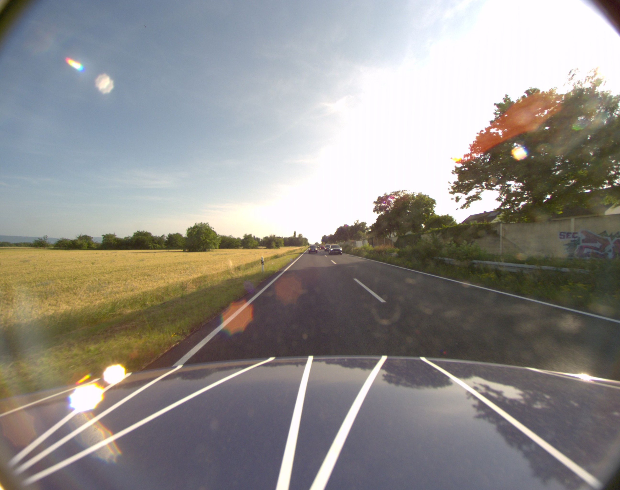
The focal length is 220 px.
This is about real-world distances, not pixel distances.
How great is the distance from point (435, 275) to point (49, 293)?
17800 mm

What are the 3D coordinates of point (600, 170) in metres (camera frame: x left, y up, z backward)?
(-22.93, 6.08, -17.23)

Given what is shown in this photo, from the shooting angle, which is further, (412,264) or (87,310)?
(412,264)

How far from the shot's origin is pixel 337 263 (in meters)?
18.9

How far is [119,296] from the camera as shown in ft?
30.8

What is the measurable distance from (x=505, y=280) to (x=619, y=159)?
2131cm

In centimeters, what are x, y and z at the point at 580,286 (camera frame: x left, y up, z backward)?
(-673, -97, -544)

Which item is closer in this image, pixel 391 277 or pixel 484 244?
pixel 391 277

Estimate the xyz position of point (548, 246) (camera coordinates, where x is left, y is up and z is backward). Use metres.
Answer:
(-19.43, 0.10, -17.86)

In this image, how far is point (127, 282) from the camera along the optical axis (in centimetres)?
1260

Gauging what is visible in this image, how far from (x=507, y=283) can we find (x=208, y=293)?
1054 cm

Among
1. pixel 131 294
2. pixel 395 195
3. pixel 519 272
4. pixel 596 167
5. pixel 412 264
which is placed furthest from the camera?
pixel 395 195

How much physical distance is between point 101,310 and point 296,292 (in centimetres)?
645

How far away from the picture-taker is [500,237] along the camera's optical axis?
2242 centimetres

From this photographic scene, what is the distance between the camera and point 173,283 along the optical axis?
11.9 metres

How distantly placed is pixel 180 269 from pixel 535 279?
71.9 feet

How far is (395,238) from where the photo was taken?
50.5 m

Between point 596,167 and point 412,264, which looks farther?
point 596,167

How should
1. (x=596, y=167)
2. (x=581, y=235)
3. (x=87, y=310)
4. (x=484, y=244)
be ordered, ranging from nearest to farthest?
(x=87, y=310)
(x=581, y=235)
(x=596, y=167)
(x=484, y=244)

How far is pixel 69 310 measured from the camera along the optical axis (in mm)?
7058

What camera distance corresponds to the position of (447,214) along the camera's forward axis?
1595 inches

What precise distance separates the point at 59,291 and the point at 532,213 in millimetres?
35685

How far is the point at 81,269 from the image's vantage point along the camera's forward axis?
18519mm
